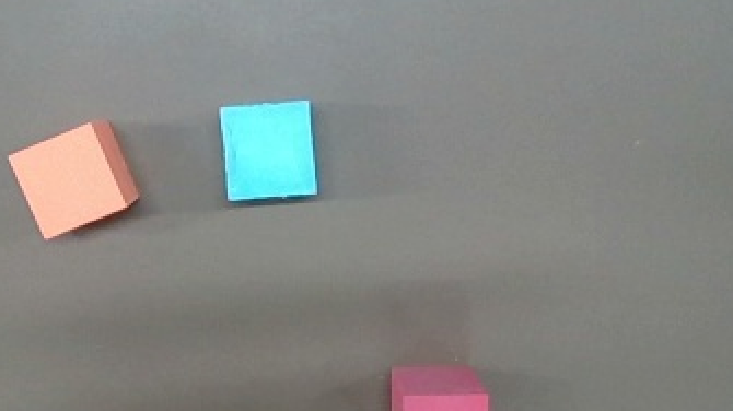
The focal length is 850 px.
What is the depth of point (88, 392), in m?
0.640
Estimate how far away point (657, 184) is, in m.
0.612
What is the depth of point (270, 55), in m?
0.597
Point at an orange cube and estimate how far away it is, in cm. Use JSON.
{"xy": [75, 178], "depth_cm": 55.2}
